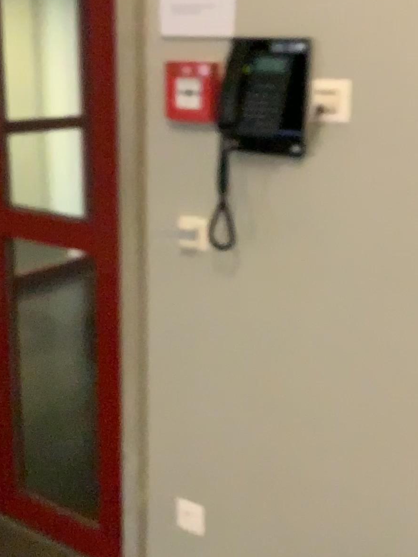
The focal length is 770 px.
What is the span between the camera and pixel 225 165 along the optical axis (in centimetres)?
181

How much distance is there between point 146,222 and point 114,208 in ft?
0.38

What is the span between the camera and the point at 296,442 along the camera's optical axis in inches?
74.0

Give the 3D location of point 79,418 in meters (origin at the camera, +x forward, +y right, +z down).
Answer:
(3.47, -0.58, 0.62)

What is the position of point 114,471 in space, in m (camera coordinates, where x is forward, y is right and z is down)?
(2.24, -0.27, 0.55)

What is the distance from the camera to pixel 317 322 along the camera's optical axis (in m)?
1.76

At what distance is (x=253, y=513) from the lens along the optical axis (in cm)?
201

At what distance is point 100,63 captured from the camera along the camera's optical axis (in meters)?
1.92

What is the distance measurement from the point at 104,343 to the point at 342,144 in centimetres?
90

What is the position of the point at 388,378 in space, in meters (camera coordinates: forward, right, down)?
(1.69, 0.39, 0.22)

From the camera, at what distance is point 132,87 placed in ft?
6.22

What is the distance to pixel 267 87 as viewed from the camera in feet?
5.21

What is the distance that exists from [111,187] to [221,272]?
395mm

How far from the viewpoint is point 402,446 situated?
1715 millimetres

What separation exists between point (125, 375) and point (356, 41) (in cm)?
108

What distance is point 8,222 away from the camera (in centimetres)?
234
